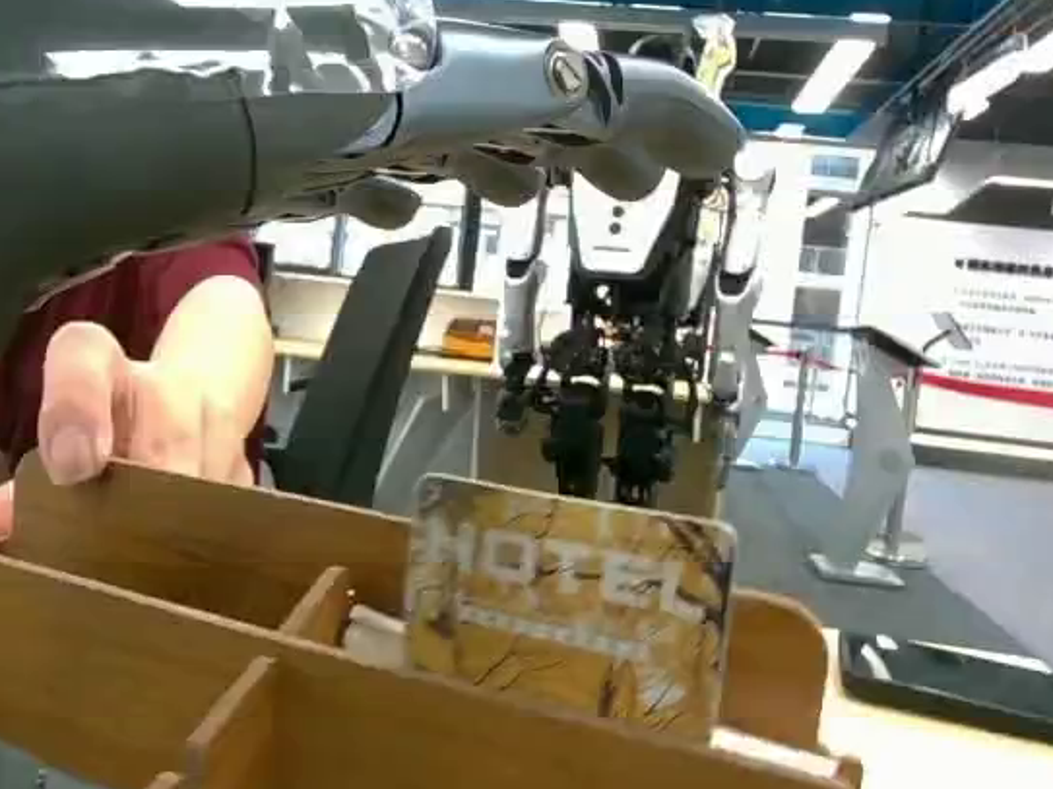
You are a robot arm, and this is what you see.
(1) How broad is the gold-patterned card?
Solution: Approximately 30mm.
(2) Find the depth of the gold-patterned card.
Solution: 122mm, roughly.
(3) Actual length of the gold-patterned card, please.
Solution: That's around 47mm.
